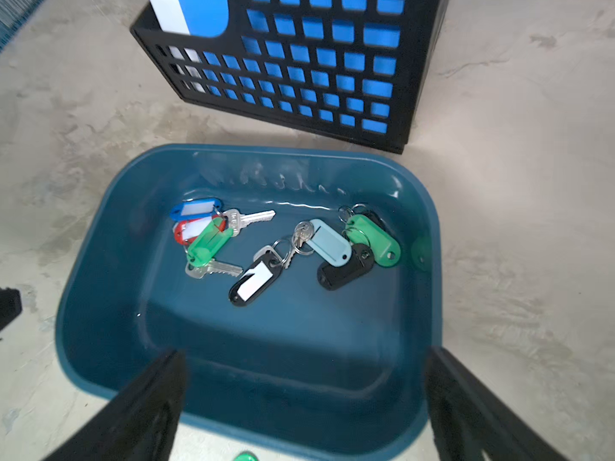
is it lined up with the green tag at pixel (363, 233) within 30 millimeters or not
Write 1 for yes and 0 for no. 0
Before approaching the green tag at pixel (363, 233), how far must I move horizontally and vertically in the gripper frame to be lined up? right 48 millimeters, down 38 millimeters
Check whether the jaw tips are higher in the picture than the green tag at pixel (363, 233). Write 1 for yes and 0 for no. 0
